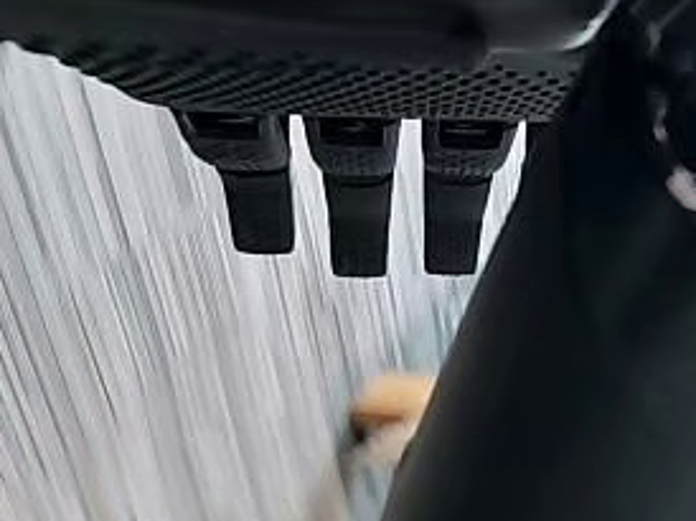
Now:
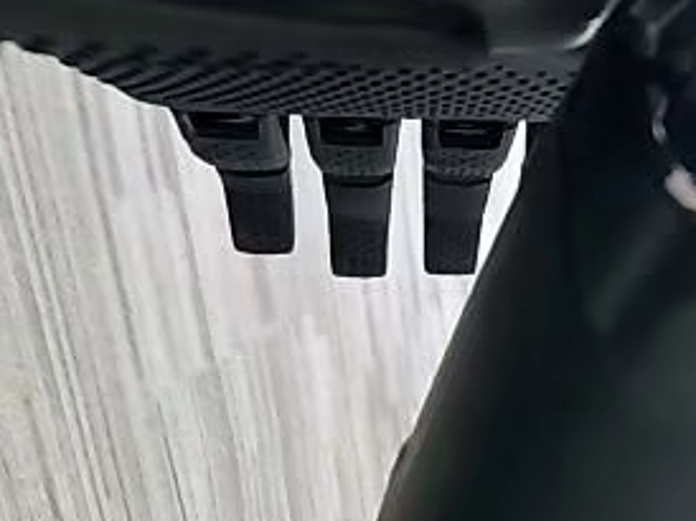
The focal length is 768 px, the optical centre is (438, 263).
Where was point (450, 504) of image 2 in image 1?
on the gripper
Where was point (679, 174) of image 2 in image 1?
on the gripper
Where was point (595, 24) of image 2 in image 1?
on the gripper
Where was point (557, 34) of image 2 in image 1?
on the gripper
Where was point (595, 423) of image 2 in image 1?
on the gripper
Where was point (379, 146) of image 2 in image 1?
on the gripper
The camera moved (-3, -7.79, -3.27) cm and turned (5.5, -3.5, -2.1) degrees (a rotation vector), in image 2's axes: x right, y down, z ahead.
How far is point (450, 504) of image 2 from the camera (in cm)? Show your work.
In image 1: it moves with the camera, so can't triangulate
Depth ≈ 7.6 cm
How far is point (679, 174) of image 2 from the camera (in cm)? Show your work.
In image 1: it moves with the camera, so can't triangulate
Depth ≈ 6.6 cm
